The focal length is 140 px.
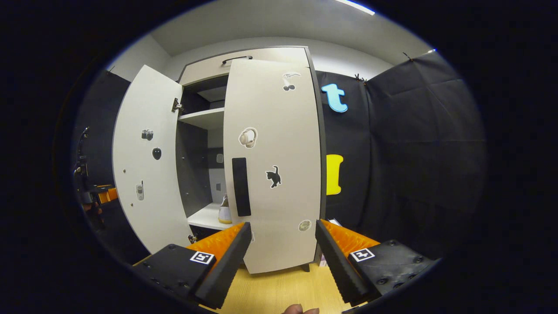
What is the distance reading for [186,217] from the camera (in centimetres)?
42.3

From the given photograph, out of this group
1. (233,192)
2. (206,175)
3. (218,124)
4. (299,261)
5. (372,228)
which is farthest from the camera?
(372,228)

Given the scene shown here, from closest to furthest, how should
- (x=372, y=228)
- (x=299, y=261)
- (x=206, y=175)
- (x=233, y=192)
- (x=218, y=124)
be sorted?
(x=233, y=192) → (x=299, y=261) → (x=218, y=124) → (x=206, y=175) → (x=372, y=228)

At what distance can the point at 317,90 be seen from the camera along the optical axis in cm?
38.1

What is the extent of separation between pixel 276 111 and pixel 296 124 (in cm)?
6.8

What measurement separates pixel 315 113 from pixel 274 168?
21.6 centimetres

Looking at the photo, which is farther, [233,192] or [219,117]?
[219,117]

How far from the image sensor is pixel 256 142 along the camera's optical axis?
1.144 feet

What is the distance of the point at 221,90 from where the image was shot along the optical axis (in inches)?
20.42

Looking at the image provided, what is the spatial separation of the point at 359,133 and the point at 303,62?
79.0cm

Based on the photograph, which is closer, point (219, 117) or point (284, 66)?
point (284, 66)

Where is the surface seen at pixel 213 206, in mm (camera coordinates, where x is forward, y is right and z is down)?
(613, -333, 261)

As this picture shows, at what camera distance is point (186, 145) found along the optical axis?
478 millimetres

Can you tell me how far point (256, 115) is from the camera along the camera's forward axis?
0.347m

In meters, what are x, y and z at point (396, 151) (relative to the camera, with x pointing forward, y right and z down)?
(0.692, 0.783, -0.063)

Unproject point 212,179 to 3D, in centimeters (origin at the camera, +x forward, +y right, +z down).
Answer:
(68.2, -36.5, 11.7)

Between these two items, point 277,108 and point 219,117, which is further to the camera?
point 219,117

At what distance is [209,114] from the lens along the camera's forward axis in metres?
0.429

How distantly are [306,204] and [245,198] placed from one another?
6.83 inches

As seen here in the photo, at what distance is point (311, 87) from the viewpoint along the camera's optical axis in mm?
377

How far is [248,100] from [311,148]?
0.227 m

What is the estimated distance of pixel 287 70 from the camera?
14.28 inches

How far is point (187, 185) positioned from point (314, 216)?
1.621 feet
